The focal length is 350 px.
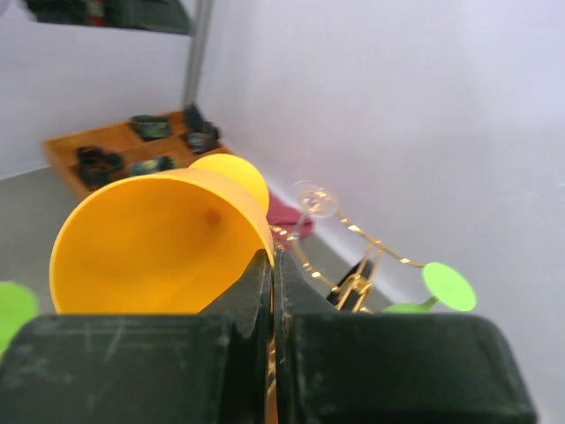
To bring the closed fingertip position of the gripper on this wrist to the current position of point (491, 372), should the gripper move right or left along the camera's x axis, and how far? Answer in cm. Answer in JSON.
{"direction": "right", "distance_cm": 2.2}

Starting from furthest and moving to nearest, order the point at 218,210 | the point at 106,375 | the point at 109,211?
the point at 218,210, the point at 109,211, the point at 106,375

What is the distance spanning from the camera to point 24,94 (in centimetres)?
63.2

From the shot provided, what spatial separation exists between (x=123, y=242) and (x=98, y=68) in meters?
0.704

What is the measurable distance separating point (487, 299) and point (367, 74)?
469 mm

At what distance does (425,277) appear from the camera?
44.1cm

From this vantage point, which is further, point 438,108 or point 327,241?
point 327,241

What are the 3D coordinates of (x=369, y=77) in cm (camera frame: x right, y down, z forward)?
(16.5, -25.0, 62.2)

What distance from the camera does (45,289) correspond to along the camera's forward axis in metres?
0.541

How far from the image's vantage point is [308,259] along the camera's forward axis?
0.754 metres

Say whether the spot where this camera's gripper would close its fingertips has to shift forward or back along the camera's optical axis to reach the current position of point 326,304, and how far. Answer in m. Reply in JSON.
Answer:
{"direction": "back", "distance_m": 0.062}

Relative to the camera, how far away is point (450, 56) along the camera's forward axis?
1.739 feet

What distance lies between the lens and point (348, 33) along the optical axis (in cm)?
61.4

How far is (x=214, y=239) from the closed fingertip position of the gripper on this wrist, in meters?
0.047

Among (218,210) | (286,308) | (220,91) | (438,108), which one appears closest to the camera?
(286,308)

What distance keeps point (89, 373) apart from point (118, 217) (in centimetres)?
12.2

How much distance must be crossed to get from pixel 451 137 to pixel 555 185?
0.163 metres

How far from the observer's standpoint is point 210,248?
0.183m

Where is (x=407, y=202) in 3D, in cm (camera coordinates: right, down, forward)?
(25.1, -2.6, 67.0)

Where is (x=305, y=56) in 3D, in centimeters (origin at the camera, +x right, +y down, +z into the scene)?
(5.4, -31.7, 68.6)

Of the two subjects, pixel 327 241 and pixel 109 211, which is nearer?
pixel 109 211

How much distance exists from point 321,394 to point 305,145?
76.2 cm

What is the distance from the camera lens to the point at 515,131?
51.4 cm

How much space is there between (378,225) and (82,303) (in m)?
0.665

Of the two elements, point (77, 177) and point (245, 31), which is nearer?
point (77, 177)

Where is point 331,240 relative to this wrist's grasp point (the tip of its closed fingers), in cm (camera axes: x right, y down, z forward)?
(12.8, 4.0, 66.4)

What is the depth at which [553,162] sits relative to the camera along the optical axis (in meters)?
0.498
